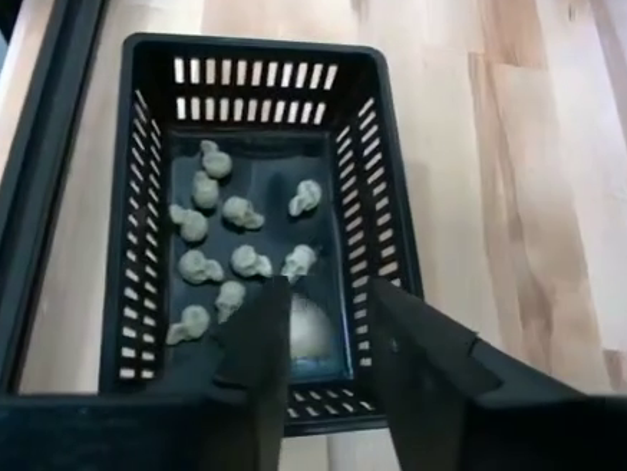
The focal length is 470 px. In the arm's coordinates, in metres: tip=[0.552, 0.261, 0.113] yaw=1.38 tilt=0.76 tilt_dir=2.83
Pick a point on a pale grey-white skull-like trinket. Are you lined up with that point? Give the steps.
Pale grey-white skull-like trinket: at (309, 330)
Going straight down, the gripper lands at: (284, 354)
Error right in the image ≈ 0.011 m
Error up in the image ≈ 0.010 m
Image right, in the arm's axes = (cos(yaw), sin(yaw)) = (cos(1.38), sin(1.38)) = (0.190, 0.982)
Image up, in the arm's axes = (-sin(yaw), cos(yaw)) = (-0.982, 0.190)
Move = error right * image right + error up * image up = 0.011 * (0.190, 0.982) + 0.010 * (-0.982, 0.190) = (-0.008, 0.013) m
New position = tip + move = (0.552, 0.261) + (-0.008, 0.013) = (0.544, 0.274) m
Distance to move = sqrt((-0.008)^2 + 0.013^2) = 0.015 m
Lined up (within 0.02 m)? 0.015 < 0.02, so yes
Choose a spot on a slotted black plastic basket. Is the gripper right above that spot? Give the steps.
Slotted black plastic basket: at (148, 183)
Going straight down, the gripper lands at: (284, 354)
Error right in the image ≈ -0.062 m
Error up in the image ≈ 0.066 m
Image right, in the arm's axes = (cos(yaw), sin(yaw)) = (cos(1.38), sin(1.38)) = (0.190, 0.982)
Image up, in the arm's axes = (-sin(yaw), cos(yaw)) = (-0.982, 0.190)
Move = error right * image right + error up * image up = -0.062 * (0.190, 0.982) + 0.066 * (-0.982, 0.190) = (-0.077, -0.048) m
New position = tip + move = (0.552, 0.261) + (-0.077, -0.048) = (0.475, 0.213) m
Distance to move = sqrt((-0.077)^2 + (-0.048)^2) = 0.091 m
Lined up (within 0.02 m)? 0.091 >= 0.02, so no
